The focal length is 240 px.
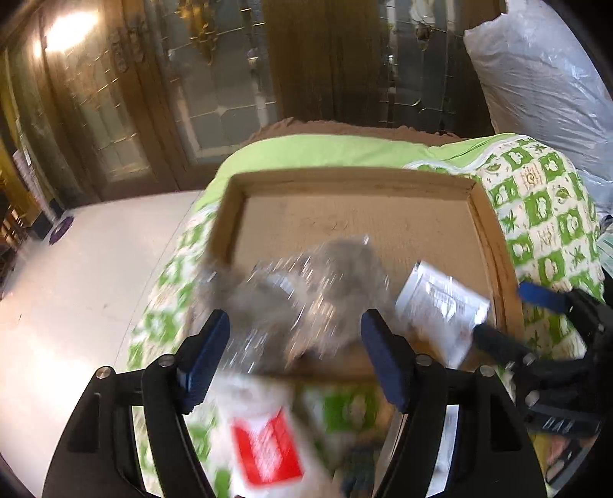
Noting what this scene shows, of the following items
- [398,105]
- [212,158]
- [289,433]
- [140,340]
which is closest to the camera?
[289,433]

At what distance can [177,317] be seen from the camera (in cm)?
21.6

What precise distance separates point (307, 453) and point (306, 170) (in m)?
0.264

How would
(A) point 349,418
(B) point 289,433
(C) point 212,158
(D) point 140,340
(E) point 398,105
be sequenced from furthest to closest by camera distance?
(C) point 212,158
(E) point 398,105
(D) point 140,340
(A) point 349,418
(B) point 289,433

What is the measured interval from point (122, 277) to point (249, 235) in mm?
956

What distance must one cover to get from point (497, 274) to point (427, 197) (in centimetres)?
12.4

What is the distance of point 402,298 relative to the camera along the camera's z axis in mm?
195

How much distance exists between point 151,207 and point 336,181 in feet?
4.195

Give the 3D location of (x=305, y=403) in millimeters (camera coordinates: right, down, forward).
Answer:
(7, 127, 167)

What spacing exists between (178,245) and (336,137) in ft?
0.977

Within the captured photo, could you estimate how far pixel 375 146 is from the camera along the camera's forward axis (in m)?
0.330

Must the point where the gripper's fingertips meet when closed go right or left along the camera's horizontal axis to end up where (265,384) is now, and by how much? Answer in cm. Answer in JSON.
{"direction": "left", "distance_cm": 2.6}

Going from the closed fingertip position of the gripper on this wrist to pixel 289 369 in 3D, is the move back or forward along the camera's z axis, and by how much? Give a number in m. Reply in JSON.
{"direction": "forward", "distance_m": 0.028}

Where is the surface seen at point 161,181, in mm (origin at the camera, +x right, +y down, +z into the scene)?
(-789, -405, 1171)

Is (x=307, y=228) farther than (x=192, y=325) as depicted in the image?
Yes

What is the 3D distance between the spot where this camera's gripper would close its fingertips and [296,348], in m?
0.049

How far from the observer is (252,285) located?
0.199 meters

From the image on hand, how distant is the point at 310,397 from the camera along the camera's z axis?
171mm

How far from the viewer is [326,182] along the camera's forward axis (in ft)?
0.852

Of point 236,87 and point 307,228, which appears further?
point 236,87

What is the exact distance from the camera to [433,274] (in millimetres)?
194

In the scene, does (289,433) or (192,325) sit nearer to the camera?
(289,433)

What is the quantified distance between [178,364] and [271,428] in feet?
0.357

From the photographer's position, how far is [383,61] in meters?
0.613

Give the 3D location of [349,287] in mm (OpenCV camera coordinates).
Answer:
(41, 29, 182)

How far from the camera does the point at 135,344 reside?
21.6 cm

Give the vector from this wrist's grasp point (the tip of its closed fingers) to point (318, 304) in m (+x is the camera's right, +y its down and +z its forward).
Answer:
(0.016, 0.006, 0.045)
